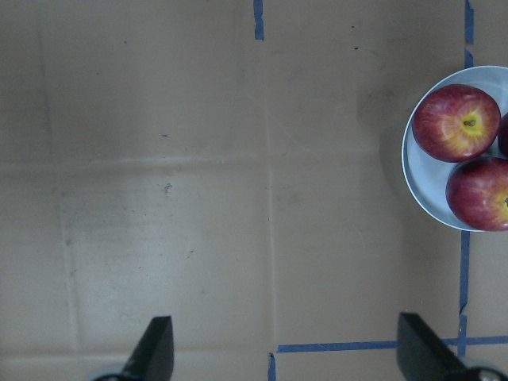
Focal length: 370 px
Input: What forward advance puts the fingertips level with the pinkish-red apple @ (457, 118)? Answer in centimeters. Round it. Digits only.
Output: 21
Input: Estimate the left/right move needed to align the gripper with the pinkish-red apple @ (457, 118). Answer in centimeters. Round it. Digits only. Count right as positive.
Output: 18
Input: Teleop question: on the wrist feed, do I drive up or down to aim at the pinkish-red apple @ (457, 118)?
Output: up
